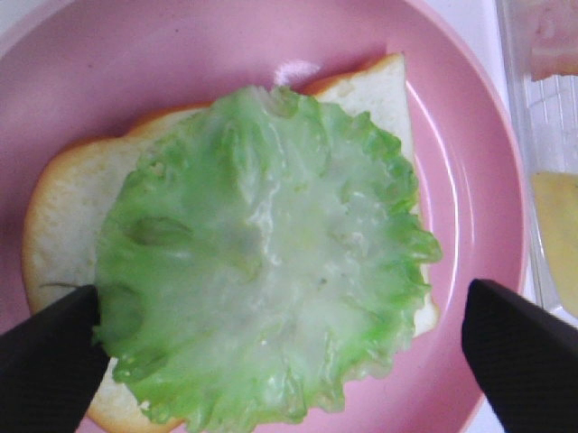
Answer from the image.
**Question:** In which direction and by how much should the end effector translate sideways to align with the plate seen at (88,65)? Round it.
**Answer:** left by 6 centimetres

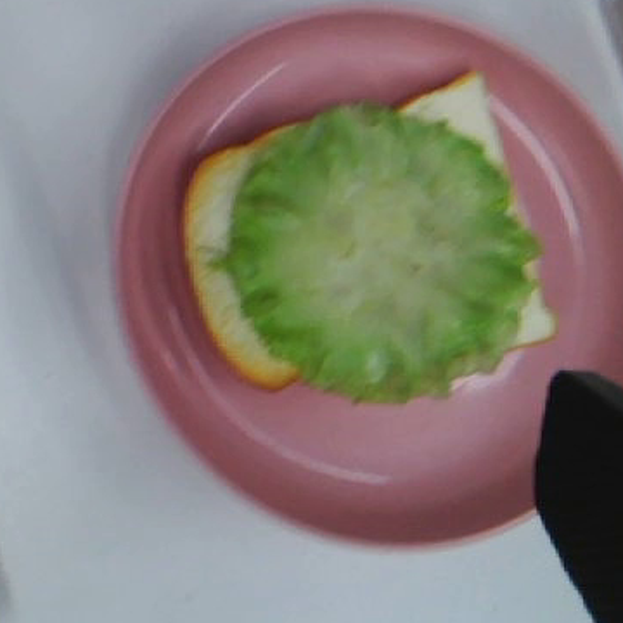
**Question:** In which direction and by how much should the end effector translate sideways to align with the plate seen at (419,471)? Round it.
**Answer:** right by 9 centimetres

